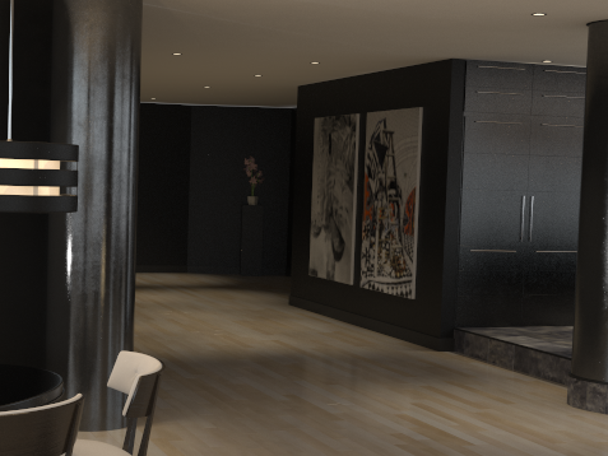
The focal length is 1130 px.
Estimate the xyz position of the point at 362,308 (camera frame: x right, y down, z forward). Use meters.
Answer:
(0.62, 0.88, 12.24)

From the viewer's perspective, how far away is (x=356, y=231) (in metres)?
12.4

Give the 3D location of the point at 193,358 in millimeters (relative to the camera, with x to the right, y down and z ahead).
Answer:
(-959, 1130, 9660)

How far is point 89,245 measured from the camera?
669cm

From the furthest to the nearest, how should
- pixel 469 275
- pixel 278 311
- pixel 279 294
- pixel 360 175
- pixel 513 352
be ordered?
pixel 279 294, pixel 278 311, pixel 360 175, pixel 469 275, pixel 513 352

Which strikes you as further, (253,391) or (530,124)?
(530,124)

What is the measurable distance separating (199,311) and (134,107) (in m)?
6.50

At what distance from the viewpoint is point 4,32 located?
6.90 m

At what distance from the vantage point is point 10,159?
4.09 meters

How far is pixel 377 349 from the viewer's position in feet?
35.0

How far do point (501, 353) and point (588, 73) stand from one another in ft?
9.35

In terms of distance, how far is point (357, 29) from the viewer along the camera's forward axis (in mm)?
8789

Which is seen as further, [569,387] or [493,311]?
[493,311]

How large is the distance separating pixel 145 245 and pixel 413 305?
25.3 feet

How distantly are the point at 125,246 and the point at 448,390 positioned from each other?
10.2ft

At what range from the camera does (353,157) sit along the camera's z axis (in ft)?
40.8

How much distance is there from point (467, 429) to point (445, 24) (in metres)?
3.00

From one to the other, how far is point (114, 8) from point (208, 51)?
12.5 feet

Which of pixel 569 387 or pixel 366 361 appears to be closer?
pixel 569 387

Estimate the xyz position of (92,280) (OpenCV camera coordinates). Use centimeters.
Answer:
(-127, 32, 670)

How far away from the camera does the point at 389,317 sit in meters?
11.7

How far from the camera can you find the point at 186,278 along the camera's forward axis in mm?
17326

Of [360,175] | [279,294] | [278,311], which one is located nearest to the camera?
[360,175]
